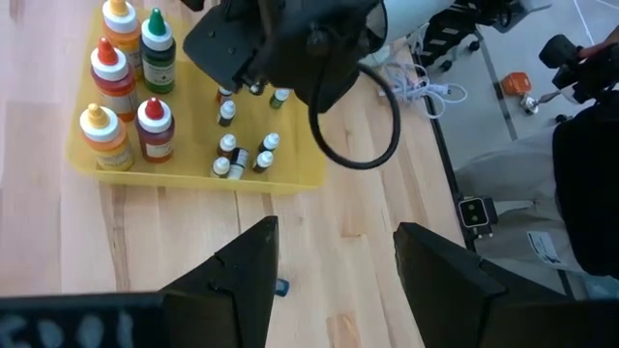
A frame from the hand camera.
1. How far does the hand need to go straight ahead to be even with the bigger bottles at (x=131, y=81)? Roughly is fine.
9 in.
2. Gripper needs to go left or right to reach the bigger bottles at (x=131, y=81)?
Left.
